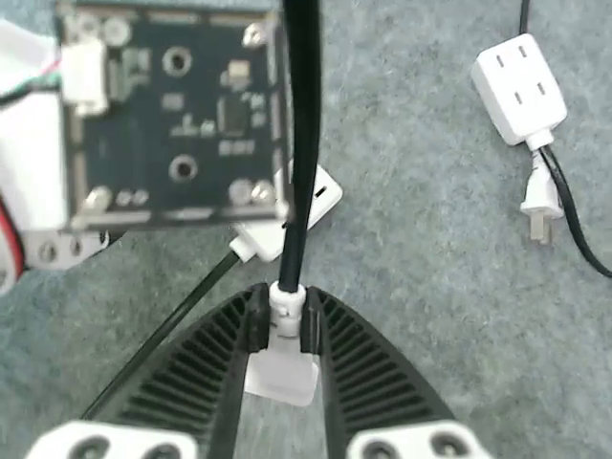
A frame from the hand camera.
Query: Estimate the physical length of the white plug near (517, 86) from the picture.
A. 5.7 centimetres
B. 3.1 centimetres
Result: A.
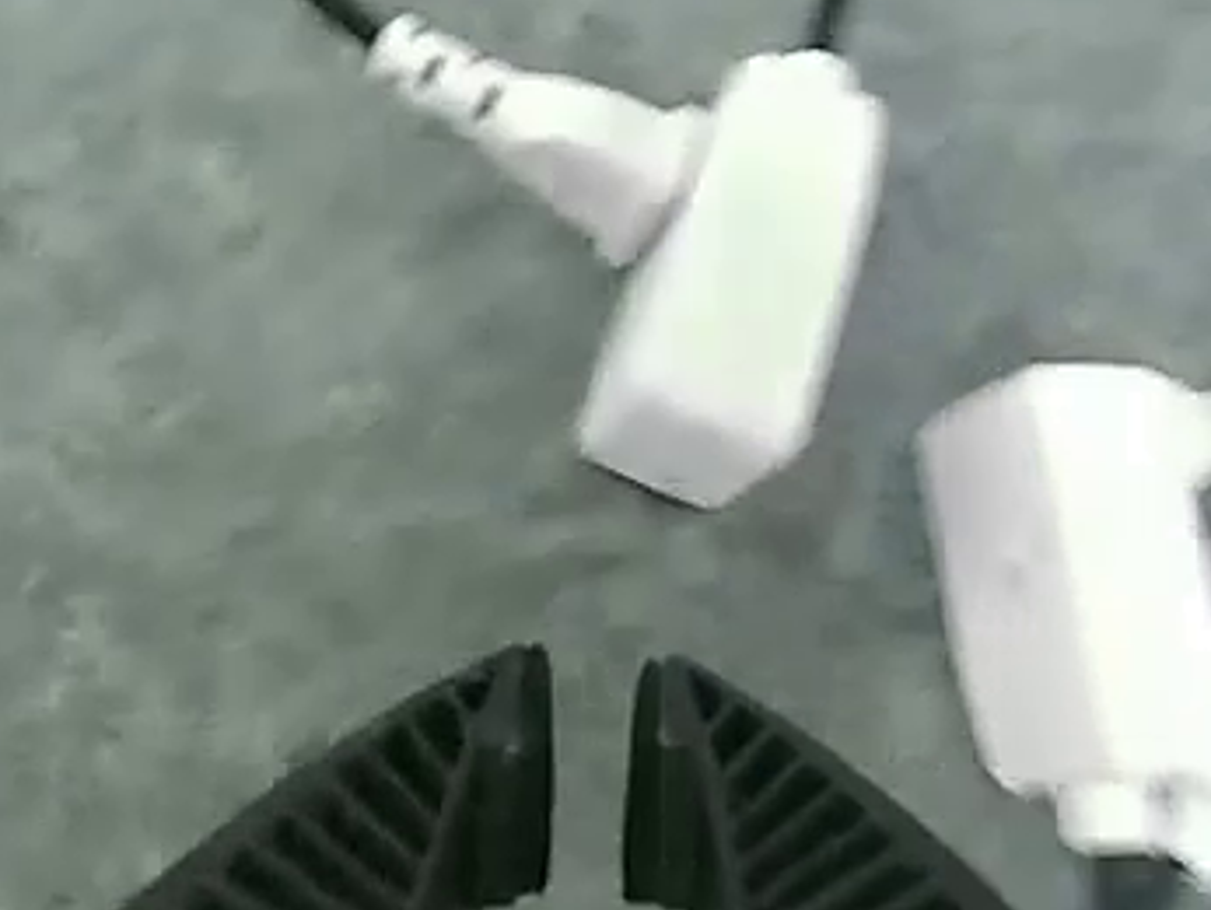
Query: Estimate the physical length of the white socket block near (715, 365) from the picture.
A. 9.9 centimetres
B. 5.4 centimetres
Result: B.
